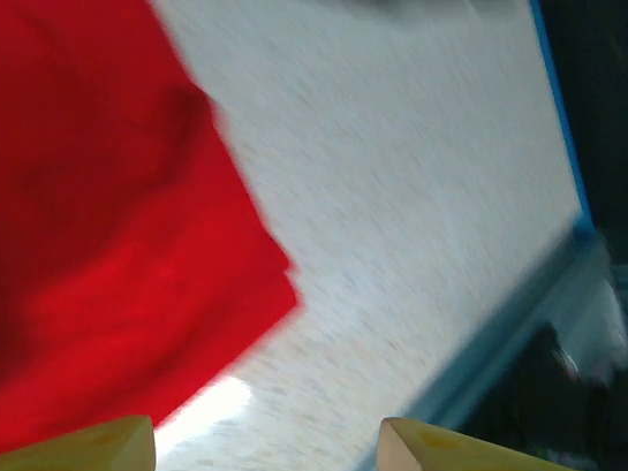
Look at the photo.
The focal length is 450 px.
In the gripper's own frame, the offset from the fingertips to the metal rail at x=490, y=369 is 8 inches to the right, 7 inches down and 9 inches forward.
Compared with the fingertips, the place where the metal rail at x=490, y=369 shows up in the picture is higher.
